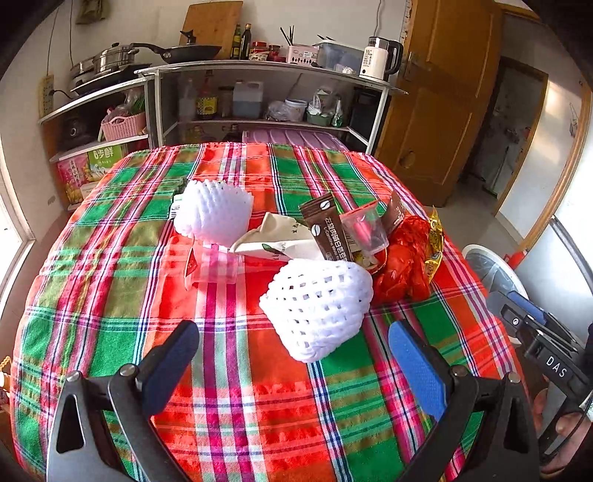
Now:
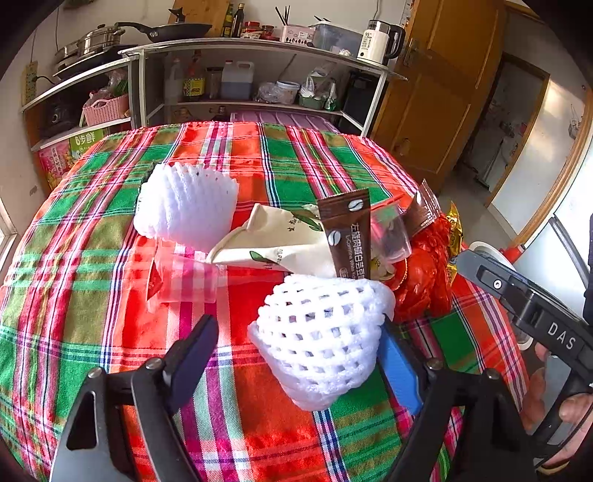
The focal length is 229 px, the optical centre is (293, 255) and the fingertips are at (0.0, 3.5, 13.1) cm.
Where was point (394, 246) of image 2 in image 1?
[376, 242]
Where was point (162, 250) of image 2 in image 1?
[195, 244]
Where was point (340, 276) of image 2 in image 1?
[327, 259]
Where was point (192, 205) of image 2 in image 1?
[219, 211]
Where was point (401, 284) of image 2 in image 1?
[379, 270]
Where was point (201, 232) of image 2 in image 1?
[225, 231]
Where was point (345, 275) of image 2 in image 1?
[331, 258]
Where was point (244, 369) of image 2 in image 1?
[256, 332]
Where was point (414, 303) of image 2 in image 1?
[391, 285]
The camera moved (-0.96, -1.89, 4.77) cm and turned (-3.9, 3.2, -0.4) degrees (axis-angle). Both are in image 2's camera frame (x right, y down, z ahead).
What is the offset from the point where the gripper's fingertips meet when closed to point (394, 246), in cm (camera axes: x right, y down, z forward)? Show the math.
Same point in image 1: (376, 242)
Lens distortion: too large to triangulate
Depth ≈ 14.7 cm
Right of the camera ≈ 7.0 cm
Down from the camera ≈ -0.6 cm
Offset = (right, down, depth) − fingertips = (7.0, -0.6, 14.7) − (0.0, 3.5, 13.1) = (7.0, -4.1, 1.6) cm
Would the fingertips close on that exact spot? no
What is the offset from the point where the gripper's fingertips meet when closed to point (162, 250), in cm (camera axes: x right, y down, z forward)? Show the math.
Same point in image 1: (195, 244)
Lens distortion: significant, but it mostly cancels in the depth
With the camera's turn undone = (195, 244) rotated by (3.9, -3.2, 0.4) degrees = (179, 227)
Disparity in y = 227 − 250 = -23 px
Pixels from centre = 227 − 255 = -28 px
Depth = (focal length × move down − pixels from centre × move ahead) ÷ disparity = (229 × (-1.89) − (-28) × 4.77) ÷ (-23) = (-432.81 − (-133.56)) ÷ (-23) = -299.25 ÷ (-23) = 13.0 cm
Right of the camera ≈ -8.4 cm
Down from the camera ≈ -0.3 cm
Offset = (right, down, depth) − fingertips = (-8.4, -0.3, 13.0) − (0.0, 3.5, 13.1) = (-8.4, -3.8, -0.1) cm
Would the fingertips close on that exact spot? no
